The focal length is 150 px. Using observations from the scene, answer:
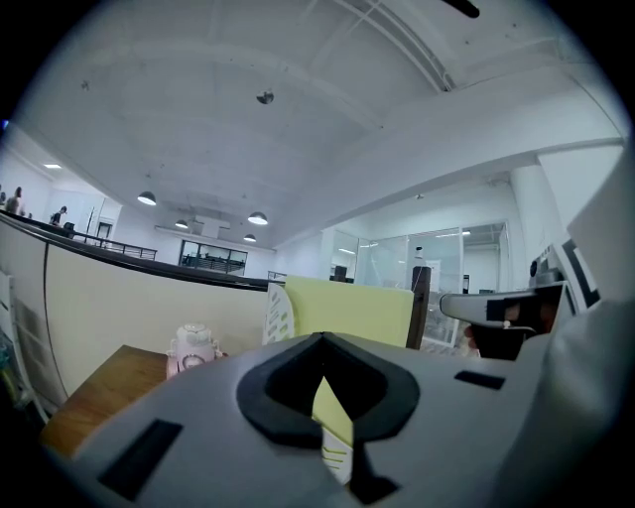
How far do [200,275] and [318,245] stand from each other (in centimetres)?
317.6

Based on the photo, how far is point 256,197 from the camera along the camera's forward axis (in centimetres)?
427.3

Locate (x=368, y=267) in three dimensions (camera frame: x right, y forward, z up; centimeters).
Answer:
(136.5, 400.9, -32.6)

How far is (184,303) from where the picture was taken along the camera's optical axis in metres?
0.354

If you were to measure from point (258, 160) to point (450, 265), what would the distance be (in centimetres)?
448.9

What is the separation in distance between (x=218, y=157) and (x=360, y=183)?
122.98 inches

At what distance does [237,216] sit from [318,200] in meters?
3.883

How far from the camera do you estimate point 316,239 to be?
3.701 m

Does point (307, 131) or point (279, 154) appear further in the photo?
point (279, 154)

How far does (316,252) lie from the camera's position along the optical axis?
3592mm

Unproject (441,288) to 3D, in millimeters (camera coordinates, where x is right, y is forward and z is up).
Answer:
(2349, 2391, -630)

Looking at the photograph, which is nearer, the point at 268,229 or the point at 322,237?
the point at 322,237

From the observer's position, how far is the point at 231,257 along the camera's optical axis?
548.3 centimetres

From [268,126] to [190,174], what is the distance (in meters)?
2.783

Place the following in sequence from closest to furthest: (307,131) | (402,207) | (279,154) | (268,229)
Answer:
(307,131) < (279,154) < (402,207) < (268,229)

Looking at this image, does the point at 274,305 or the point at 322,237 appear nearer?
the point at 274,305

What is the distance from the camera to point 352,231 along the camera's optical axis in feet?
12.853

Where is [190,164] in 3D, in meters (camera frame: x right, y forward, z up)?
(-3.142, 2.664, 2.250)

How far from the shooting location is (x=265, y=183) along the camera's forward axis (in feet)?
11.781

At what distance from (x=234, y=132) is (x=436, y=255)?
453.8cm

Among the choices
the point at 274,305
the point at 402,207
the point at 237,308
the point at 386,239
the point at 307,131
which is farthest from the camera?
the point at 386,239

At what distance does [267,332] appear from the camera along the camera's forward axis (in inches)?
10.59

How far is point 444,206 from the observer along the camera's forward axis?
2339mm
